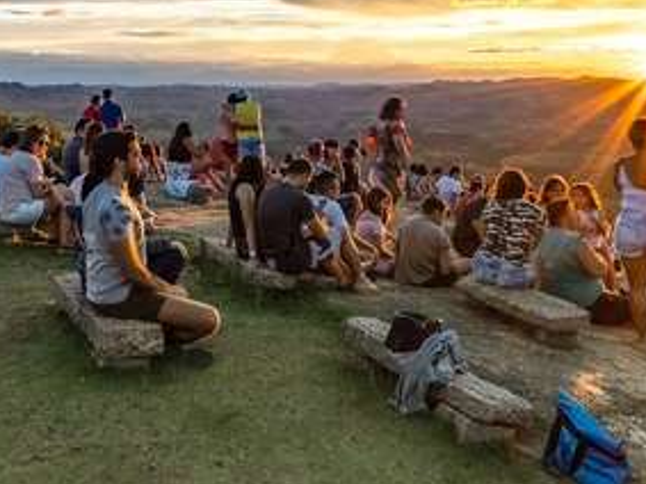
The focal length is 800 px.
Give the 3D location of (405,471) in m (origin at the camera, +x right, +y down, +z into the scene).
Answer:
(0.48, 1.34, 5.00)

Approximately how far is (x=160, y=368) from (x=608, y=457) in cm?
307

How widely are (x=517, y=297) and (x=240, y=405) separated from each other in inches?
140

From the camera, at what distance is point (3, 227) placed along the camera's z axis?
9358mm

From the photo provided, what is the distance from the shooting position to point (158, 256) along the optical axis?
6.88 m

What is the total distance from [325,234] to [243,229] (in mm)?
902

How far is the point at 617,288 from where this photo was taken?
31.2ft

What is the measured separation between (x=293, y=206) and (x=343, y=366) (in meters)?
1.91

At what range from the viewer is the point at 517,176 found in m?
8.49

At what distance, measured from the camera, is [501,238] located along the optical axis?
27.7 ft

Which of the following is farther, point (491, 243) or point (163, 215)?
point (163, 215)

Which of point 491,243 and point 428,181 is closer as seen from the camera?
point 491,243

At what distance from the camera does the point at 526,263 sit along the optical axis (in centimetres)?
838

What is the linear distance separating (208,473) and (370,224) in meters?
6.13

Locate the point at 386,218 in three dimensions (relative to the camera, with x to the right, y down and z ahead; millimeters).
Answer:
(944, -394, 12049)

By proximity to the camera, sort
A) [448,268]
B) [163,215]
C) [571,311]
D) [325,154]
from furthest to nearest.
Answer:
[325,154] → [163,215] → [448,268] → [571,311]

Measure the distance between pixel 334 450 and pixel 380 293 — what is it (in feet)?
12.1

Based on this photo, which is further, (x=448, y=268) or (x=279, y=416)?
(x=448, y=268)

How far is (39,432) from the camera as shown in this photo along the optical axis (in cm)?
500

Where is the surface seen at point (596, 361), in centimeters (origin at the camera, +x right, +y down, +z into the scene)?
(246, 104, 746)

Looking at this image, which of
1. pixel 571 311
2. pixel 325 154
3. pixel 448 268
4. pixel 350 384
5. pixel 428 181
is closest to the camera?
pixel 350 384

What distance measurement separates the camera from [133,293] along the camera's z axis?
599cm

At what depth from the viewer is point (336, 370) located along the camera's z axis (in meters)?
6.34
